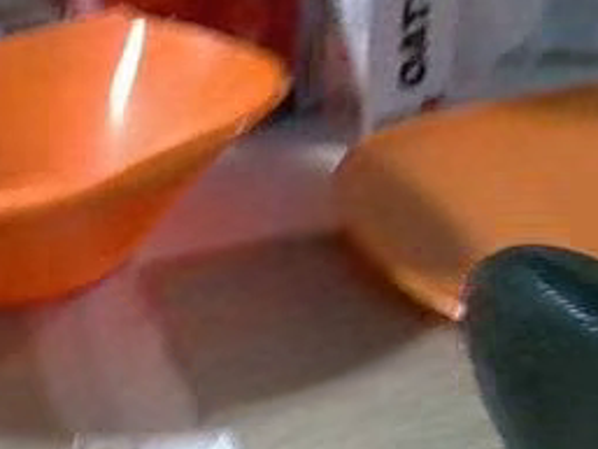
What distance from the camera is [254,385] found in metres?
0.258

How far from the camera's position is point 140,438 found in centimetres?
23.9

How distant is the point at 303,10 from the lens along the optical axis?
1.400 ft

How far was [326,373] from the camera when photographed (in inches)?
10.35

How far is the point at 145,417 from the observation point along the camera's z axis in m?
0.247

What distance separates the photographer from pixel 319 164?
1.311ft

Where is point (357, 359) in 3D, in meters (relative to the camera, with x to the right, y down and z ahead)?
(0.015, 0.037, 0.268)

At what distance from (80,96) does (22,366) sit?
0.152 m

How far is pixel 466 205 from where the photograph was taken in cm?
33.2

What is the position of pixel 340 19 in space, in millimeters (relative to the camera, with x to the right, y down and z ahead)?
(16, -86, 405)

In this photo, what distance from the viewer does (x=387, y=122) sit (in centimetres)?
41.9

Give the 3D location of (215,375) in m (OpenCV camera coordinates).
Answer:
(-0.024, 0.042, 0.264)

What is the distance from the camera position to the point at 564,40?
488 mm
